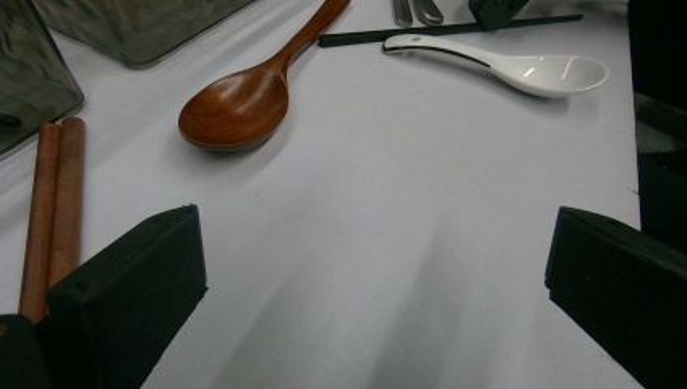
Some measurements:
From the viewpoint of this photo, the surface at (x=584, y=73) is 21.3 centimeters away.
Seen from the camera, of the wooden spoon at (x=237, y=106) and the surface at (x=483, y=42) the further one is the surface at (x=483, y=42).
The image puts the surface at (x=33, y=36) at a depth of 13.6 centimeters.
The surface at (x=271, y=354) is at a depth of 11.5 centimeters.
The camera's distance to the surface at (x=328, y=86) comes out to 20.1 centimeters.
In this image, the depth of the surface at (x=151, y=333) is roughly 6.7 centimeters.
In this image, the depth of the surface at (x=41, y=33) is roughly 13.9 centimeters.
